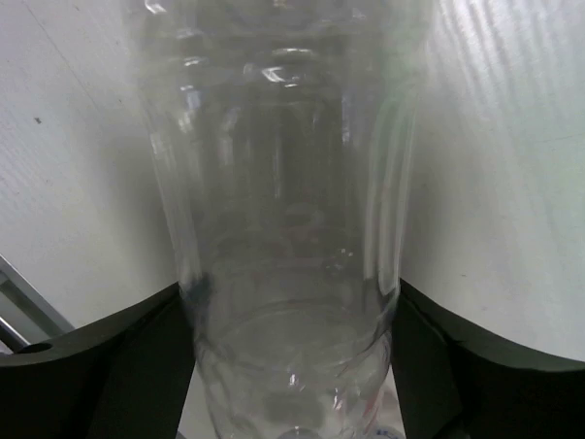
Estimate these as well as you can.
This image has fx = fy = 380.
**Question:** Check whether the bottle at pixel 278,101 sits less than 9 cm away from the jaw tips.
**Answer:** Yes

